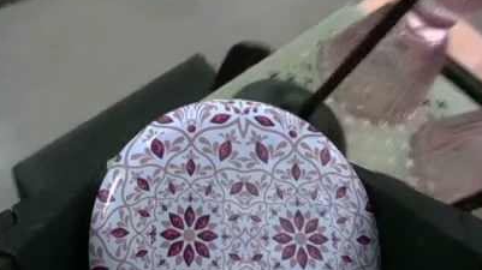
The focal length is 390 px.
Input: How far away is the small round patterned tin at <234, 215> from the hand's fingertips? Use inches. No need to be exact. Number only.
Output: 1
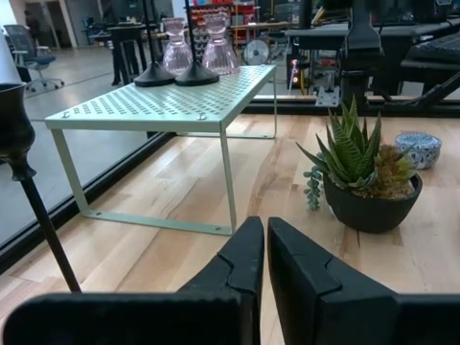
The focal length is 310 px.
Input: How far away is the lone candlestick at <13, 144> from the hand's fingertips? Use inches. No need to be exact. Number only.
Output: 5
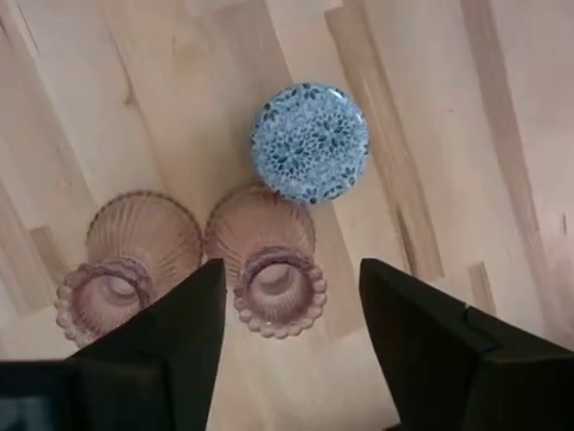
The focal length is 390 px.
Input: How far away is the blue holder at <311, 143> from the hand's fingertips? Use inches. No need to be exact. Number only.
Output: 4
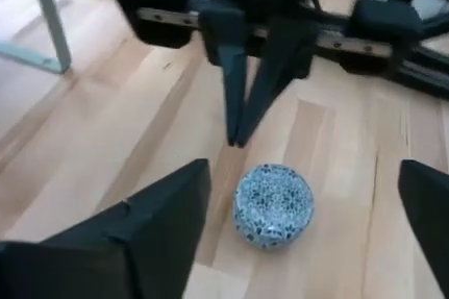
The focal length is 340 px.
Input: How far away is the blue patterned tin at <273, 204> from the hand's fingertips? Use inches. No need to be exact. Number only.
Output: 6
